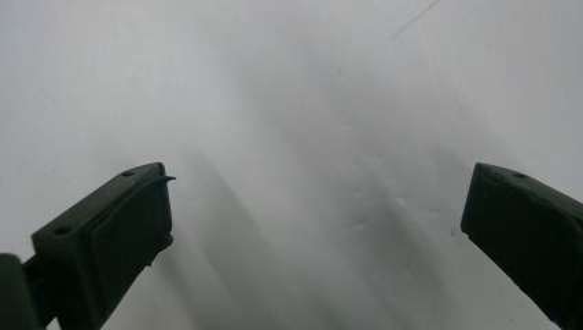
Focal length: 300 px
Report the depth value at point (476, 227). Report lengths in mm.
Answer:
85 millimetres
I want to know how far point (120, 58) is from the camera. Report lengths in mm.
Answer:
122 millimetres
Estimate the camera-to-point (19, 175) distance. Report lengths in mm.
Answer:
112 millimetres
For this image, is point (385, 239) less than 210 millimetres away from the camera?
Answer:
yes
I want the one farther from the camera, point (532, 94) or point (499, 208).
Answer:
point (532, 94)
